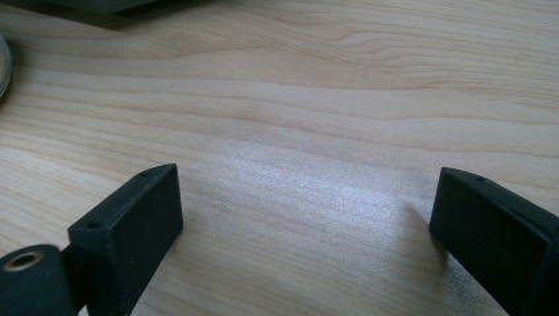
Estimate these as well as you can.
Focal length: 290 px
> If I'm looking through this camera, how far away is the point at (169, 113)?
I'd say 9.7cm.
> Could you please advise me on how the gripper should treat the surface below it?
Please keep the fingertips from scraping across the wood-grain surface, so that it isn't scratched.
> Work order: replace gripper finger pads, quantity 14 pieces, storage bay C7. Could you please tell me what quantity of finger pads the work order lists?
The work order lists 14 pieces.
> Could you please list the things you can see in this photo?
Wood-grain surface, black gripper fingers, dark object, rounded edge of something
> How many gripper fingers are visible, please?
Two fingers
